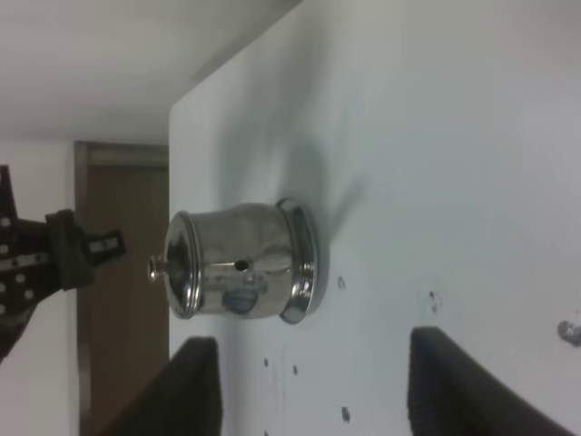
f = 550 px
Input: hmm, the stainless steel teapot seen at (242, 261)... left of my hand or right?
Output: Left, as far as I can tell.
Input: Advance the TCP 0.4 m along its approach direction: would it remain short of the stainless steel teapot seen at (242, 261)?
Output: No
